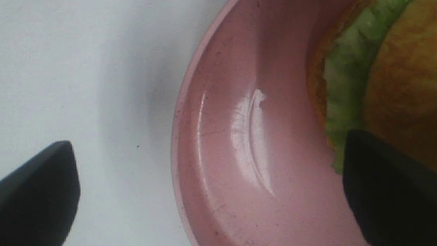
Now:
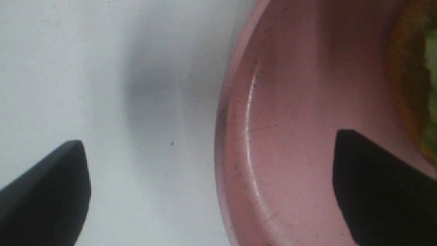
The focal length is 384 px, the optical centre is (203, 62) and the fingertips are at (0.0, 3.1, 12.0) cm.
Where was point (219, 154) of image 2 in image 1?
[175, 154]
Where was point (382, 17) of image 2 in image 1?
[304, 46]
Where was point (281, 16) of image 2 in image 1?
[229, 42]
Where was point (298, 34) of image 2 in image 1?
[240, 57]
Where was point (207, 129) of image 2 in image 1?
[167, 134]
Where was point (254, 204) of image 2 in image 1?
[204, 197]
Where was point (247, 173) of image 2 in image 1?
[198, 171]
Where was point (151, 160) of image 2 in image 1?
[120, 160]
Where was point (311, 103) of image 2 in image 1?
[251, 112]
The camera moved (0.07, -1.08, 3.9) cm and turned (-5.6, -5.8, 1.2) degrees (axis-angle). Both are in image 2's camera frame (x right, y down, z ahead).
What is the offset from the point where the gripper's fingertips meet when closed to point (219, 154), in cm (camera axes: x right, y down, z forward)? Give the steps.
Match in image 1: (175, 154)
Lens distortion: small
Without the rotation = (175, 154) rotated by (5.6, 5.8, -1.2) degrees = (216, 115)
Shift in y = 115 - 154 = -39 px
Pixels from centre = 115 - 62 = 53 px
Depth = (focal length · move down - pixels from centre · move ahead) / shift = (384 · (-1.08) - 53 · 3.9) / (-39) = (-414.72 - 206.7) / (-39) = -621.42 / (-39) = 15.9 cm
Right of the camera = (x - centre x) · depth / focal length = (219 - 203) · 15.9 / 384 = 0.7 cm
Down from the camera = (y - centre y) · depth / focal length = (154 - 62) · 15.9 / 384 = 3.8 cm
From the fingertips = (right, down, depth) - fingertips = (0.7, 3.8, 15.9) - (0.0, 3.1, 12.0) = (0.7, 0.7, 3.9) cm
Between the fingers? no
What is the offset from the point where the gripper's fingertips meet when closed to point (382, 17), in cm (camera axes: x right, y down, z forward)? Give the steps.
Match in image 1: (304, 46)
Lens distortion: small
Without the rotation = (304, 46) rotated by (5.6, 5.8, -1.2) degrees = (347, 4)
Shift in x = 347 - 382 = -35 px
Pixels from centre = 347 - 203 = 144 px
Depth = (focal length · move right - pixels from centre · move ahead) / shift = (384 · 0.07 - 144 · 3.9) / (-35) = (26.88 - 561.6) / (-35) = -534.72 / (-35) = 15.3 cm
Right of the camera = (x - centre x) · depth / focal length = (382 - 203) · 15.3 / 384 = 7.1 cm
Down from the camera = (y - centre y) · depth / focal length = (17 - 62) · 15.3 / 384 = -1.8 cm
From the fingertips = (right, down, depth) - fingertips = (7.1, -1.8, 15.3) - (0.0, 3.1, 12.0) = (7.1, -4.9, 3.3) cm
Between the fingers? no
